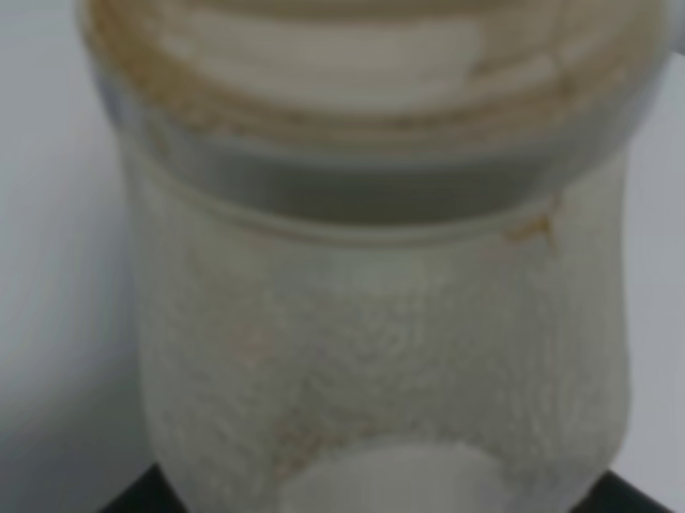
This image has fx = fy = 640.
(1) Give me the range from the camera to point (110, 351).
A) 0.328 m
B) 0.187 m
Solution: B) 0.187 m
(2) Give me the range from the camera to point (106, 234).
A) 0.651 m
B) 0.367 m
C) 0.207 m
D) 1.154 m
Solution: C) 0.207 m
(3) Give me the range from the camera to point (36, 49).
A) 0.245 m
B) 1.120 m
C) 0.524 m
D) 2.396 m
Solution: A) 0.245 m
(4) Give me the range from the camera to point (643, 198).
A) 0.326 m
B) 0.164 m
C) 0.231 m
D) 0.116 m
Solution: C) 0.231 m
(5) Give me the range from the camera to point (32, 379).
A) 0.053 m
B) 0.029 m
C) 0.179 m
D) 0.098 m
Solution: C) 0.179 m
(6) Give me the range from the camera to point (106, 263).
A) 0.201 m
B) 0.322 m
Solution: A) 0.201 m
